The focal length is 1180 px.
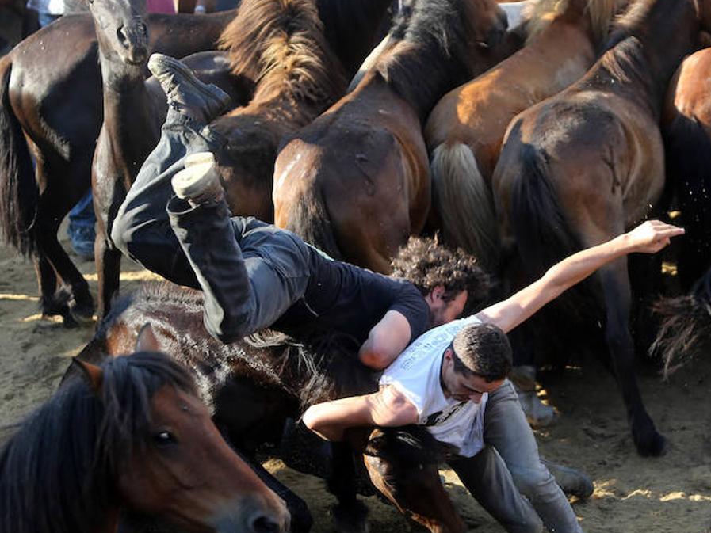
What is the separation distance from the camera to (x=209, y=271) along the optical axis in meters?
3.81

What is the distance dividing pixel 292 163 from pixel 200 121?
1.30 meters

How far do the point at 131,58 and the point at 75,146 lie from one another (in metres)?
1.32

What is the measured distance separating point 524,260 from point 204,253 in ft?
8.65

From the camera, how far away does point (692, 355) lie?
6281mm

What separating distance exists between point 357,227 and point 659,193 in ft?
6.00

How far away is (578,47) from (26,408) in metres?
3.88

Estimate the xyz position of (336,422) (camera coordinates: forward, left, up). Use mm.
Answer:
(4216, 68, -561)

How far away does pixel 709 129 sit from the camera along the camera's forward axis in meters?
6.46

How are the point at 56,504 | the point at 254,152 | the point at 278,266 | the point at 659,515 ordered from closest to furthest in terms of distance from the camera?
1. the point at 56,504
2. the point at 278,266
3. the point at 659,515
4. the point at 254,152

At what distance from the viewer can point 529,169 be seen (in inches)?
232

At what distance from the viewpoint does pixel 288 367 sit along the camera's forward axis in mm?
4557

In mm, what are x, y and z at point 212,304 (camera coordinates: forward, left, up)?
(3851, 469, -125)

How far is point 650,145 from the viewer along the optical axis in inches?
250

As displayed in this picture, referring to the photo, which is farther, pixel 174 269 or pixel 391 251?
pixel 391 251

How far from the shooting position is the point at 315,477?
5562 millimetres

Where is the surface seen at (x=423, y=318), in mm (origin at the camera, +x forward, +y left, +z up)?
(4443, -258, -198)

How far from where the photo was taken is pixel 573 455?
5842mm

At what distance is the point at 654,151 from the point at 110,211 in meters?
2.95

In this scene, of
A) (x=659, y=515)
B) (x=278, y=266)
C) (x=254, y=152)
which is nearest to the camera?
(x=278, y=266)

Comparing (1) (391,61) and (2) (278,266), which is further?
(1) (391,61)

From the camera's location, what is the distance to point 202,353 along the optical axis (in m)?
4.71
